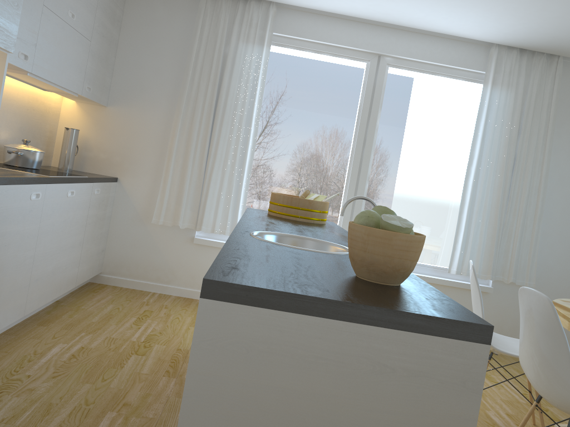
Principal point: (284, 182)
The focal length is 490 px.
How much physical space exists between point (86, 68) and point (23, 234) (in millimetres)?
1513

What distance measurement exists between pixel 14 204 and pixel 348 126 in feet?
9.38

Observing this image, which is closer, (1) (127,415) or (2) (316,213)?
(1) (127,415)

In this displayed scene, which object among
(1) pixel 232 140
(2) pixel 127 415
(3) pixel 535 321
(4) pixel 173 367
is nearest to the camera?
(3) pixel 535 321

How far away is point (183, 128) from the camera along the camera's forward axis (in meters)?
4.32

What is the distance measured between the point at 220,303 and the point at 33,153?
295 centimetres

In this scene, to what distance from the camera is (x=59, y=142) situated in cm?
434

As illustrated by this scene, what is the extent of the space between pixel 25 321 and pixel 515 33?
14.0ft

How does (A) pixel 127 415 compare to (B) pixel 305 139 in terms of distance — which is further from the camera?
(B) pixel 305 139

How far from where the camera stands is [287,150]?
4511mm

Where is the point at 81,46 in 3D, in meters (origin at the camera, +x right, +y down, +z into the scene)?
(-1.49, -0.99, 3.60)

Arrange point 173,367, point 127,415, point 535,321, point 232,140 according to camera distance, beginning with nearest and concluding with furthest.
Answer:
point 535,321 → point 127,415 → point 173,367 → point 232,140

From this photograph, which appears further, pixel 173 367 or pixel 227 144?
pixel 227 144

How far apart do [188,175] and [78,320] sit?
149cm

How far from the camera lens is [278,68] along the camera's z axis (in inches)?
177

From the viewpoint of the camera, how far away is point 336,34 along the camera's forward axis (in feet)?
14.5

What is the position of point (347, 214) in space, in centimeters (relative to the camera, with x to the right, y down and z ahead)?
(57, 29, 450)

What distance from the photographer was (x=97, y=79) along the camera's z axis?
158 inches

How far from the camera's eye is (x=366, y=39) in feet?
14.6

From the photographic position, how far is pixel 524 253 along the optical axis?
443 centimetres

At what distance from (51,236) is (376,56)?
121 inches

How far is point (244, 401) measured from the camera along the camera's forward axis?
0.99 m

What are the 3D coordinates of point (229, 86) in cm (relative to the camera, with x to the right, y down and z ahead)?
(-48, -84, 430)
